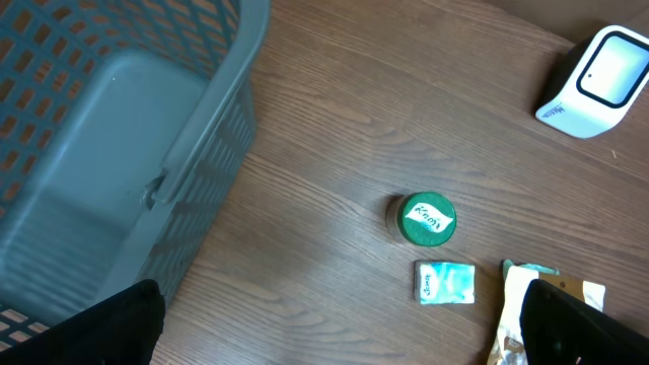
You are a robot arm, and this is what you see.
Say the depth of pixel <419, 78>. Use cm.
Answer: 50 cm.
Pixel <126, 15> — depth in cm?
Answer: 36 cm.
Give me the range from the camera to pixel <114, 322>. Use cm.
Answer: 7 cm.
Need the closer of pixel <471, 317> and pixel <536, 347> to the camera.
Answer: Pixel <536, 347>.
